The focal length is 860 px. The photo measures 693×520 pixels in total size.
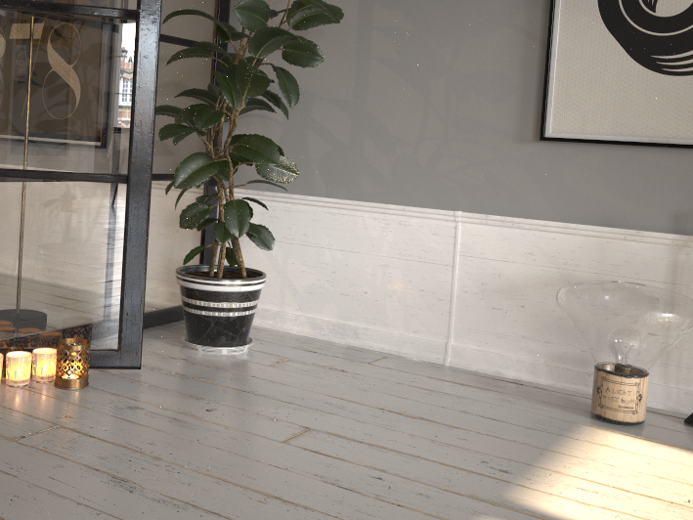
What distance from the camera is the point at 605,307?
8.81ft

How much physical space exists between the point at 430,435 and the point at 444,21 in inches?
64.0

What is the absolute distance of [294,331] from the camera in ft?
12.3

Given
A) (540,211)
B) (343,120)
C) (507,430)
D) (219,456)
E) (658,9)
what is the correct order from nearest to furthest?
1. (219,456)
2. (507,430)
3. (658,9)
4. (540,211)
5. (343,120)

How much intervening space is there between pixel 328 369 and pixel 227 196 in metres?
0.78

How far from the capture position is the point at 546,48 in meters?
3.13

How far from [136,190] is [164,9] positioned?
99 centimetres

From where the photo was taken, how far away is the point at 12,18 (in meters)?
2.69

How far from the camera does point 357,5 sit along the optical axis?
3511 millimetres

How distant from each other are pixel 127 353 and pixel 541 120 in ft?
5.57

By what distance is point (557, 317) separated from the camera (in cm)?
323

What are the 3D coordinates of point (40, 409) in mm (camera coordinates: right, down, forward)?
(-892, 434, 2514)

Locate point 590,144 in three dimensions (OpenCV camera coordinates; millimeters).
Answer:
(867, -415, 3119)

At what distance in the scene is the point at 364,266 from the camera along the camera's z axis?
360cm

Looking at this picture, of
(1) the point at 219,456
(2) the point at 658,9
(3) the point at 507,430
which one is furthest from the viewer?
(2) the point at 658,9

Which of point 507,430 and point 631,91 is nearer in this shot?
point 507,430

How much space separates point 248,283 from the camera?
3.27m

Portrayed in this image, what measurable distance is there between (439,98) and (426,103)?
6 centimetres

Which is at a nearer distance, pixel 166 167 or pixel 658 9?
pixel 658 9

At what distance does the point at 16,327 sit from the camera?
9.34 ft

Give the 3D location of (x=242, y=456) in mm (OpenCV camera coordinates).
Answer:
(-271, 508, 2286)

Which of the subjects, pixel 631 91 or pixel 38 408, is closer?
pixel 38 408

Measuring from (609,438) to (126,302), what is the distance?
1.59m
